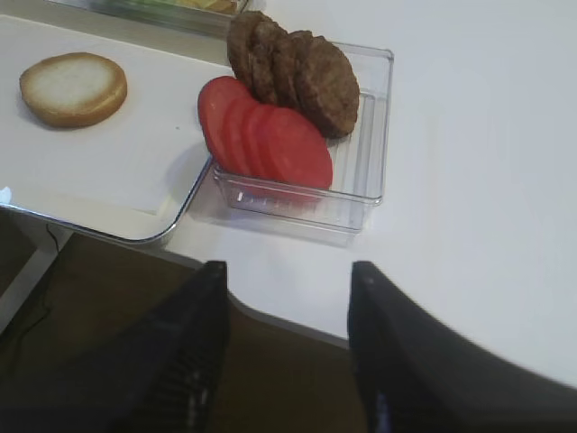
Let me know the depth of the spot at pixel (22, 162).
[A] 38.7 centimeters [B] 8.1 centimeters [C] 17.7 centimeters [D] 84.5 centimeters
A
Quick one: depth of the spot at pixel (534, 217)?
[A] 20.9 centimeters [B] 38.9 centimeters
B
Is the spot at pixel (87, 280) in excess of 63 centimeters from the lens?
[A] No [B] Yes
B
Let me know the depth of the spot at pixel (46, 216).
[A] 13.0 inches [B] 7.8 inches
A
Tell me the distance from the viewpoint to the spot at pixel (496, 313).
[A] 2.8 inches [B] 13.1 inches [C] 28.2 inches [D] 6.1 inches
B
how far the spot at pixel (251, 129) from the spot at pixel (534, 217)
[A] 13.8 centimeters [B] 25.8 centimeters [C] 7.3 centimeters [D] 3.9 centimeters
B
